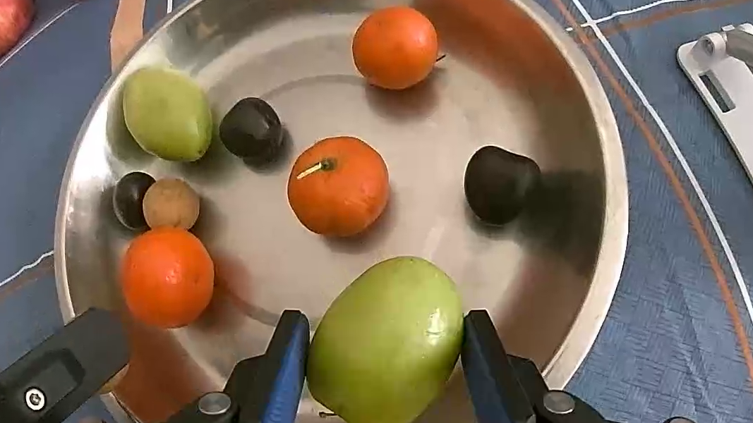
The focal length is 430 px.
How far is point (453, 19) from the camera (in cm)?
17.2
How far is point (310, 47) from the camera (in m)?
0.194
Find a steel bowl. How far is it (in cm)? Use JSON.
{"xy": [270, 33], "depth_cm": 19.6}
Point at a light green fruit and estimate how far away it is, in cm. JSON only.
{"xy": [384, 351], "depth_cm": 10.0}
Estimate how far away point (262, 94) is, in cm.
19.1
